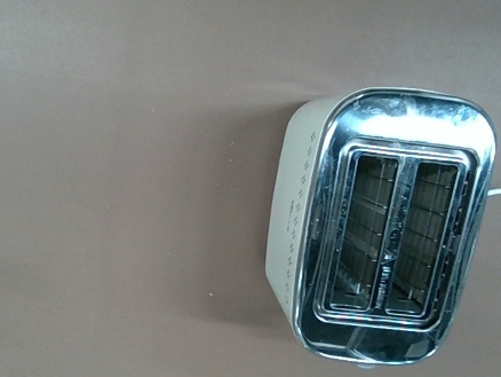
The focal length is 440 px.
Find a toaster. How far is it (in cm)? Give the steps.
Position in the image: (384, 173)
Edge pixels: (347, 360), (401, 88)
Span in the image = sqrt((401 - 347)^2 + (360 - 88)^2) = 277 px
Actual span: about 24.7 cm
Depth = focal length * actual span / span in the image = 440 * 24.7 / 277 = 39.2 cm
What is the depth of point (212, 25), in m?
0.517
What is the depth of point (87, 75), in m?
0.529
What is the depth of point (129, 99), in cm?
53.5
